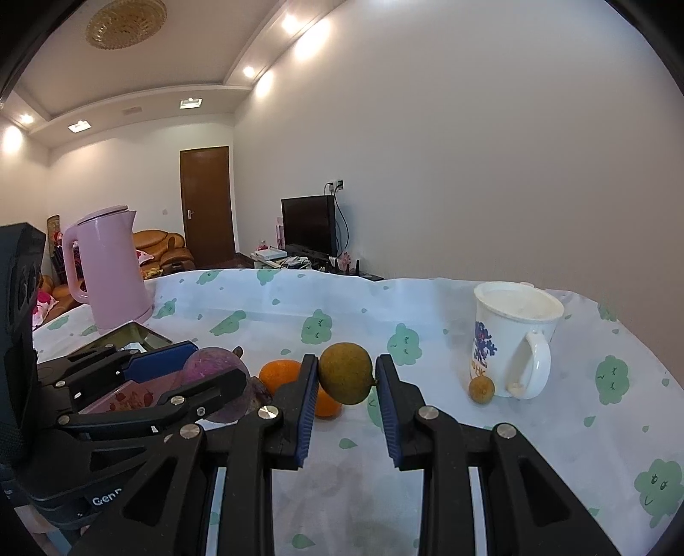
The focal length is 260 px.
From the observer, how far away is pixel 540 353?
0.548 feet

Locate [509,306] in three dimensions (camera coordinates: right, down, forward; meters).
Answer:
(0.155, 0.012, 0.213)

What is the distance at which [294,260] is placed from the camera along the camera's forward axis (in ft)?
6.86

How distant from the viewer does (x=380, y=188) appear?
5.016ft

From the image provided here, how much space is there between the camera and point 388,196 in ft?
4.89

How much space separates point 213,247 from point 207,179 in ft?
3.87

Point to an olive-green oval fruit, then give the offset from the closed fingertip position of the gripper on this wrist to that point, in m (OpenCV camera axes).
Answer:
(346,373), offset (0.000, -0.003, -0.022)

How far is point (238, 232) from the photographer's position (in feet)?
13.37

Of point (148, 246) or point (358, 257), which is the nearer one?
point (358, 257)

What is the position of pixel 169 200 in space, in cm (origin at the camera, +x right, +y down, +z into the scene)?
(-282.2, -150.0, 335.6)

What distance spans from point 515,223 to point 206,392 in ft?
4.00

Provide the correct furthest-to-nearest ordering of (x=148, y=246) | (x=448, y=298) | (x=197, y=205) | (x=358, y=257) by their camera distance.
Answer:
(x=197, y=205)
(x=148, y=246)
(x=358, y=257)
(x=448, y=298)

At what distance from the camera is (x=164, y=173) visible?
10.383 ft

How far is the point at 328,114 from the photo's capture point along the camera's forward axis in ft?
5.62

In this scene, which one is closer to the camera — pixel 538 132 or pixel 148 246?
pixel 538 132

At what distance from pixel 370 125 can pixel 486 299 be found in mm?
1624

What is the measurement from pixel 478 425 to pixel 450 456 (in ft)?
0.57

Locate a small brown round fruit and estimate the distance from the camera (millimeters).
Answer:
[482, 388], 212 millimeters

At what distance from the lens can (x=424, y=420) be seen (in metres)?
0.07
